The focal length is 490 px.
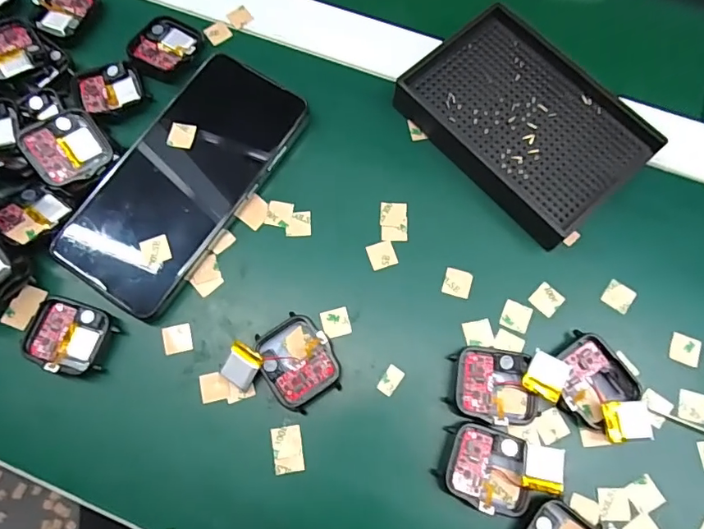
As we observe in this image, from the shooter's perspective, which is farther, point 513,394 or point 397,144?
point 397,144

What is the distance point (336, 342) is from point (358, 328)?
15mm

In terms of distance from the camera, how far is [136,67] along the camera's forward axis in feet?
1.05

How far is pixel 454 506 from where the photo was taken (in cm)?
25.2

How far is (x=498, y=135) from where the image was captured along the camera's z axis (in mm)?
297

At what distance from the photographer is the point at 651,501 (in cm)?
25.0

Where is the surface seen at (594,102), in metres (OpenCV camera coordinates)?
(0.148, -0.099, 0.299)

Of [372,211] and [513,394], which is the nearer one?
[513,394]

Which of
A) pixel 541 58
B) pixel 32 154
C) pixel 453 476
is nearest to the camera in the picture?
pixel 453 476

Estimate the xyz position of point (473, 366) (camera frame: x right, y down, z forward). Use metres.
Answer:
(0.065, 0.055, 0.264)

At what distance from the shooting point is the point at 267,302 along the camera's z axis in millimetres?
284

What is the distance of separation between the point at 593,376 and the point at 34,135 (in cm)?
33.9

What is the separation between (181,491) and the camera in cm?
25.7

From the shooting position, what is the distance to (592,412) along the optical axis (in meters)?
0.26

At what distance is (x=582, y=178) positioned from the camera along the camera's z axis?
287mm

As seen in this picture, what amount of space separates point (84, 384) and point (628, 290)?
12.17 inches

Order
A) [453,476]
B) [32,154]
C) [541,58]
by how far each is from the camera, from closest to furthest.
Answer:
[453,476]
[32,154]
[541,58]

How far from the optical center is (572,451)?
258 mm

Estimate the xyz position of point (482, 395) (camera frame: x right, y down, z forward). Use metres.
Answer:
(0.069, 0.069, 0.258)

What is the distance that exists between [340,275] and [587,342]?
141mm

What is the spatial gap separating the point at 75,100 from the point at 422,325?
0.26 meters

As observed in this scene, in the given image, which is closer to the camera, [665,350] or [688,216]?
[665,350]

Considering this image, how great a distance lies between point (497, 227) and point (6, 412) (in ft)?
0.98
